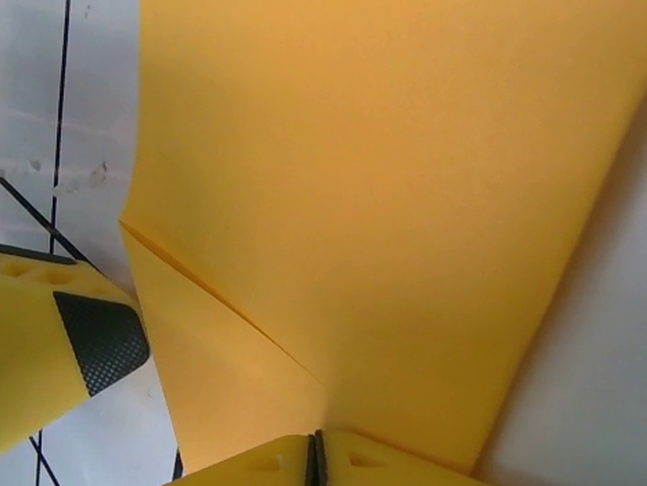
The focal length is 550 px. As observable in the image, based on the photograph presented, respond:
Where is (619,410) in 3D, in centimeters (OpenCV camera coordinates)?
(3.5, 2.0, 6.5)

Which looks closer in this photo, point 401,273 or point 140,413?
point 401,273

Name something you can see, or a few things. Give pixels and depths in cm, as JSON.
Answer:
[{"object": "paper", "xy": [419, 130], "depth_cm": 7.6}]

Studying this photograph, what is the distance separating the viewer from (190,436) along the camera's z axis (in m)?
0.125

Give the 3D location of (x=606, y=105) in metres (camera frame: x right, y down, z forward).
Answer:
(0.031, -0.015, 0.061)

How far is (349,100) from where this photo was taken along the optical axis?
0.085 m

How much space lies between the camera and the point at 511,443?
74mm

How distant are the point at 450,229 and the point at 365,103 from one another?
0.077 feet

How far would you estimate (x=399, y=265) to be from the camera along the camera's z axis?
8.0 centimetres

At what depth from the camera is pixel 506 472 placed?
0.075m

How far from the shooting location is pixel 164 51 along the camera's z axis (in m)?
0.124

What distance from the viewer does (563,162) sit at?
0.211ft

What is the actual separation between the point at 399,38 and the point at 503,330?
0.139 ft

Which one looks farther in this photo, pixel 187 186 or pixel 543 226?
pixel 187 186

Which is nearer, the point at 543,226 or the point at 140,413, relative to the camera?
the point at 543,226

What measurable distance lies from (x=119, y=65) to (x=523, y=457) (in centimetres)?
13.7

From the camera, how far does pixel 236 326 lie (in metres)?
0.108

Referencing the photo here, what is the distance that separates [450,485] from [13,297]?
113 mm
